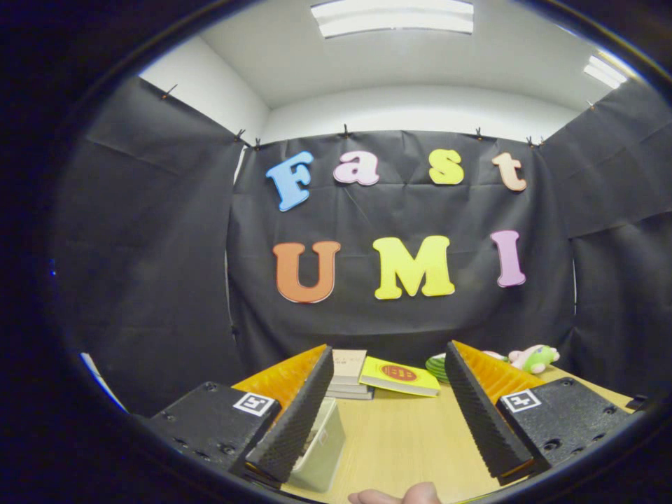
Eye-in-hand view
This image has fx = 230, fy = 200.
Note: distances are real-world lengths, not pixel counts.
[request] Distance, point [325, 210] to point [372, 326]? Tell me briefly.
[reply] roughly 67.7 cm
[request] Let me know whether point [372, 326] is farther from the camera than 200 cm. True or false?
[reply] false
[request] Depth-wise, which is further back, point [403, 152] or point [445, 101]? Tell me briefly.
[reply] point [445, 101]
